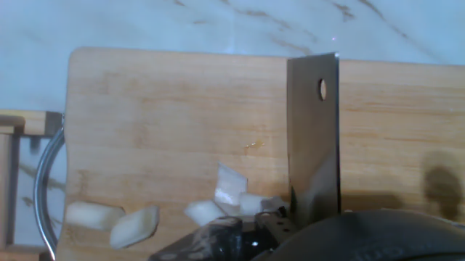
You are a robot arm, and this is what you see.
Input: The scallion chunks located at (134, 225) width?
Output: Maybe 2.2 cm.
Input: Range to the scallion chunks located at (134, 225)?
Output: That's 24.2 cm.
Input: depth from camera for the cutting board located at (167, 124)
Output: I'd estimate 25.9 cm.
